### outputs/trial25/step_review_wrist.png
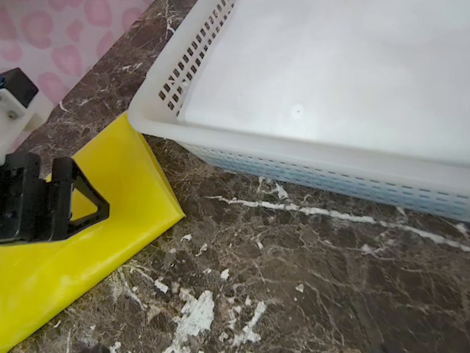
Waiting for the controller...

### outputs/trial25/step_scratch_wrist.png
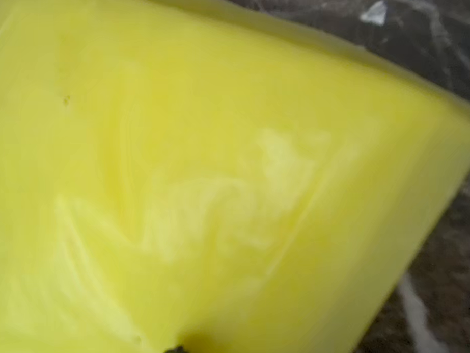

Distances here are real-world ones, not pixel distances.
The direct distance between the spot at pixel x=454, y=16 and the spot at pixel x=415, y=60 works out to 1.3 cm.
